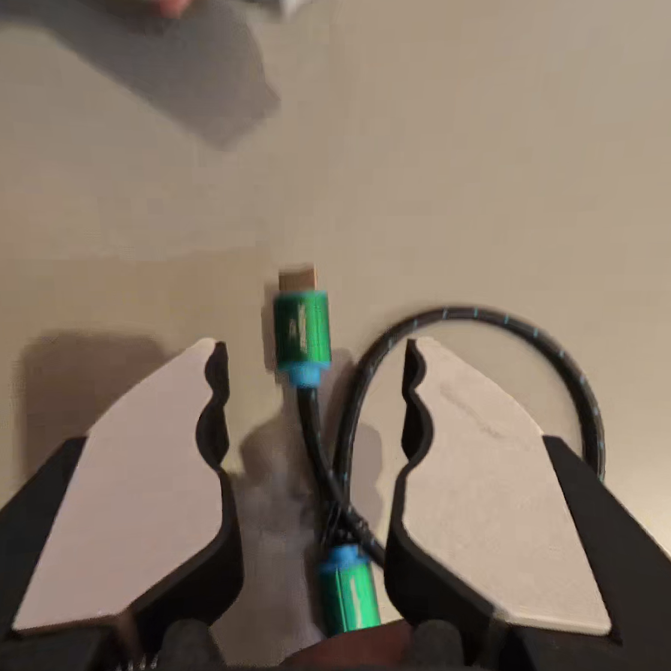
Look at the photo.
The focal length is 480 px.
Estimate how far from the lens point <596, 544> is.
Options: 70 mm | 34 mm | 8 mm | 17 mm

70 mm

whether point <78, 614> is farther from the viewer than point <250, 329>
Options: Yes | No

No

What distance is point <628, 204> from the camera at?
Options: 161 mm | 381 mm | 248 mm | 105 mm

248 mm

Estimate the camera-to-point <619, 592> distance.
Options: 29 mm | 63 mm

63 mm

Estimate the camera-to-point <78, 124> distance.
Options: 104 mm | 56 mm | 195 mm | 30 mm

195 mm

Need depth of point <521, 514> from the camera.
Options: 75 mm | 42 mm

75 mm

